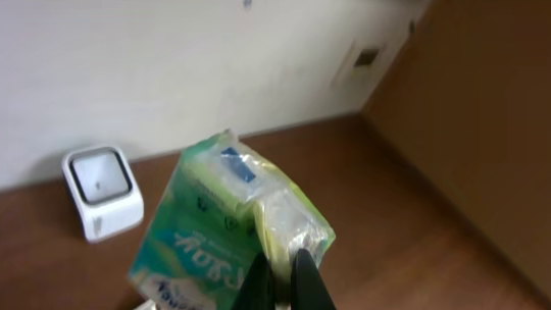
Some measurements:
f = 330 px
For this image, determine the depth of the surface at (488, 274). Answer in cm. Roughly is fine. 76 centimeters
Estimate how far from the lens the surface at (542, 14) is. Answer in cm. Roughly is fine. 65 centimeters
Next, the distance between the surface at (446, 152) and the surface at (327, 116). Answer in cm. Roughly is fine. 35 centimeters
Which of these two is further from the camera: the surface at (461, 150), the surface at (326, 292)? the surface at (461, 150)
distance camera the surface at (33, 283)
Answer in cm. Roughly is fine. 46 centimeters
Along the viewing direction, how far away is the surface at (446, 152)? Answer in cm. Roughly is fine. 88 centimeters
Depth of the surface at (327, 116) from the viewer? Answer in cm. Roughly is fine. 99 centimeters
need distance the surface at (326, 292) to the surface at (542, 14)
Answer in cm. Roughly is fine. 85 centimeters
